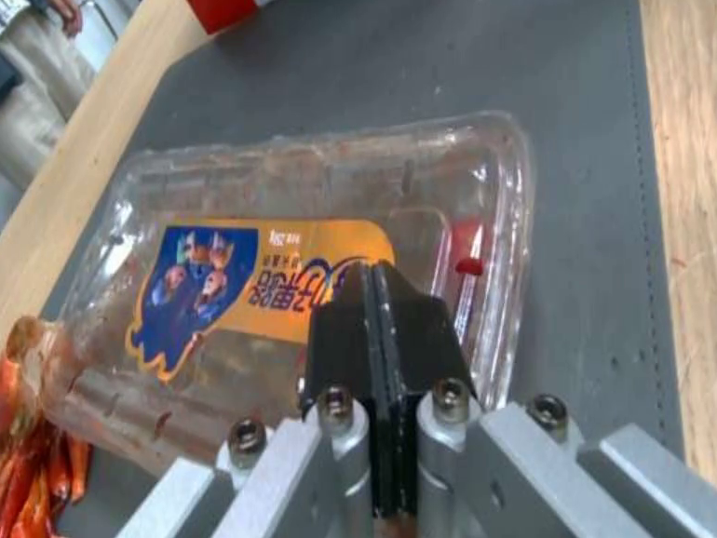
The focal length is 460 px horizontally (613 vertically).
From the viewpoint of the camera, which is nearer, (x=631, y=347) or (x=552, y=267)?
(x=631, y=347)

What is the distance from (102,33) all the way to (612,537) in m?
3.346

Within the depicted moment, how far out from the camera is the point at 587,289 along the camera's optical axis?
130 mm

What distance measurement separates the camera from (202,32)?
427 mm

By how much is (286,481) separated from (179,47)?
17.92 inches

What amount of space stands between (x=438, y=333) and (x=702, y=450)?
59 millimetres

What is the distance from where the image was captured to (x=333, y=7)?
0.294 meters

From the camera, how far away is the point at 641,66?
0.499ft

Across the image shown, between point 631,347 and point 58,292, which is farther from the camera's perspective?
point 58,292

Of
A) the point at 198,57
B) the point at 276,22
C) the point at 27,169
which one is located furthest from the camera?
the point at 27,169

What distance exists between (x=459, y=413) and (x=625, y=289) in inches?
2.42

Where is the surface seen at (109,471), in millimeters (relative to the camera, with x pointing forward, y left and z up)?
(198, 112, -68)

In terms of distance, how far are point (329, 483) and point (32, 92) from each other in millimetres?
1443

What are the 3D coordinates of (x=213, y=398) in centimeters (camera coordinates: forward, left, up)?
(16.3, 5.3, -3.6)

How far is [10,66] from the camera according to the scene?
108.7 cm

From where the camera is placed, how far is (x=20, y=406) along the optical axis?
0.180 metres

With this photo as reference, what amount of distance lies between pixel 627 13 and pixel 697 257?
81mm

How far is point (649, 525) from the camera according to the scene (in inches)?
2.86

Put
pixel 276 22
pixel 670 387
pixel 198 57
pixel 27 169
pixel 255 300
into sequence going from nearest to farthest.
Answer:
pixel 670 387 < pixel 255 300 < pixel 276 22 < pixel 198 57 < pixel 27 169

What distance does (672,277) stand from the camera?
0.394 ft

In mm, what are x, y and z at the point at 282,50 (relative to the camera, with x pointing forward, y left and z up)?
(306, 52, 113)

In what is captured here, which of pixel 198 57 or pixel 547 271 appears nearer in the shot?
pixel 547 271

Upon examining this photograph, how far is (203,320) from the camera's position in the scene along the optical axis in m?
0.178
